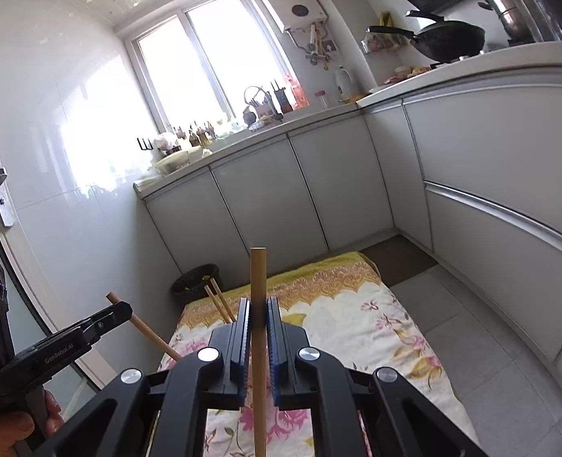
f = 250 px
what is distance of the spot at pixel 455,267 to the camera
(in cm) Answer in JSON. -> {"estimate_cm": 79}
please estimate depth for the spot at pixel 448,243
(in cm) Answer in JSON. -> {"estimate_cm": 80}
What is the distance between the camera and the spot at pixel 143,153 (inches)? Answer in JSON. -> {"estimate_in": 52}
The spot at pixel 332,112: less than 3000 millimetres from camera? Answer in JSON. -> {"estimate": true}
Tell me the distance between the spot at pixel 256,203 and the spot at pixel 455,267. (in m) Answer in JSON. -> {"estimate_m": 0.94}
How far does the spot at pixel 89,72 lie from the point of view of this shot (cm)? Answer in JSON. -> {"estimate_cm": 87}
